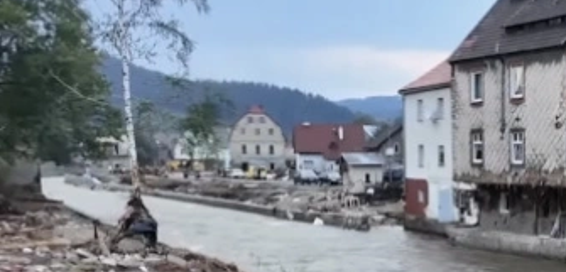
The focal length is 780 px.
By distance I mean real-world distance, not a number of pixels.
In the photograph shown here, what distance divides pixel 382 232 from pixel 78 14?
17.4m

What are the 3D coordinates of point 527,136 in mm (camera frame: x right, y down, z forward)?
(9057, 1, 28552)

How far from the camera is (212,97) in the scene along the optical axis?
885 inches

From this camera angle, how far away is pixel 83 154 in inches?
1612

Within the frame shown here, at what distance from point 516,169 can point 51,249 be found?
18.3 m

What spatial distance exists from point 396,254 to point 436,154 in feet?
27.0

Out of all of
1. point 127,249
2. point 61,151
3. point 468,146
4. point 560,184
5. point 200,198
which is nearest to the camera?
point 127,249

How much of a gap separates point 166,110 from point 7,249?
24.0 feet

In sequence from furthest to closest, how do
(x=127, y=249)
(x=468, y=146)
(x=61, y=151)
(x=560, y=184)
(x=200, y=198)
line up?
1. (x=200, y=198)
2. (x=61, y=151)
3. (x=468, y=146)
4. (x=560, y=184)
5. (x=127, y=249)

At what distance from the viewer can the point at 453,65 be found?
107 ft

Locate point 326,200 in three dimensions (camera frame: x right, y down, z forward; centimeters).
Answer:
(275, 401, 4845)

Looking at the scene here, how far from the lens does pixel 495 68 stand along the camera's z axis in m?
30.2

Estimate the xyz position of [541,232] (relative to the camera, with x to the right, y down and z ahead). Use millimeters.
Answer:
(9546, 3544, 28215)

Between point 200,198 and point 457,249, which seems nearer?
point 457,249

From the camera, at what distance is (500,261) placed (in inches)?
1027

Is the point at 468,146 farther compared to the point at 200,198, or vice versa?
the point at 200,198

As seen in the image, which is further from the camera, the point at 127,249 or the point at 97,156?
the point at 97,156

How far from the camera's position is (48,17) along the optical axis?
39.9 m

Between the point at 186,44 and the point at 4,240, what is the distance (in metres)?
7.44

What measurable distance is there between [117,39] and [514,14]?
16.1 metres

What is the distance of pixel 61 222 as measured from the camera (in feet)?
94.7

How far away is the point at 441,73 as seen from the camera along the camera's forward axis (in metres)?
36.3

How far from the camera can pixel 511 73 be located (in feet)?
96.4
